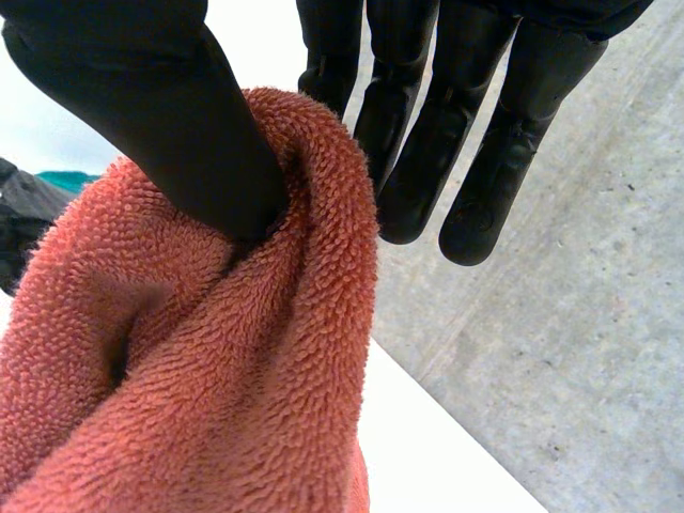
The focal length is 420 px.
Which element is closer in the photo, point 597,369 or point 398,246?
point 597,369

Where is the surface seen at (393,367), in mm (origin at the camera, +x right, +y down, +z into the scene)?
(95, 195, 721)

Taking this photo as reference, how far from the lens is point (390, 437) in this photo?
540 millimetres

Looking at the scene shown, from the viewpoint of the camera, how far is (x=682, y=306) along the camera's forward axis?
514 mm

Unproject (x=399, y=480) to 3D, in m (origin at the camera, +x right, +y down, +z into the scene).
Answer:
(0.069, 0.259, 0.477)

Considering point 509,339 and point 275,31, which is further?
point 275,31

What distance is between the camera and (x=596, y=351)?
0.56 m

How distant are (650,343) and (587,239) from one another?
0.15m

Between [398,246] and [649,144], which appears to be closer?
[649,144]

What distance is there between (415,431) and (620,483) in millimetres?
266

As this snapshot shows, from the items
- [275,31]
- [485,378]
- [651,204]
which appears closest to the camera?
[651,204]

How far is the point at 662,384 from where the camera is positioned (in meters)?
0.52

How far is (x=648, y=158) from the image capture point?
54.5cm

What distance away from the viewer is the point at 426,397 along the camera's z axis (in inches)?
27.20

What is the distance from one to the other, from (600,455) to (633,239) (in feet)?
0.95

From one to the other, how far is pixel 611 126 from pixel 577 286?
225 millimetres

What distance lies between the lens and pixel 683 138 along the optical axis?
52.5 centimetres

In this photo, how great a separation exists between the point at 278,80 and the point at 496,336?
661 millimetres

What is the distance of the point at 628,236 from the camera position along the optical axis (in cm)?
55.2

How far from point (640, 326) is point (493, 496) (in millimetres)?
292

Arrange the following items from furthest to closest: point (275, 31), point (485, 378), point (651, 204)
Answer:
1. point (275, 31)
2. point (485, 378)
3. point (651, 204)

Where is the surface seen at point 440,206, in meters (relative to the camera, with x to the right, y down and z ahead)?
(0.174, -0.078, 0.715)

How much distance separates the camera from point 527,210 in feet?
2.07
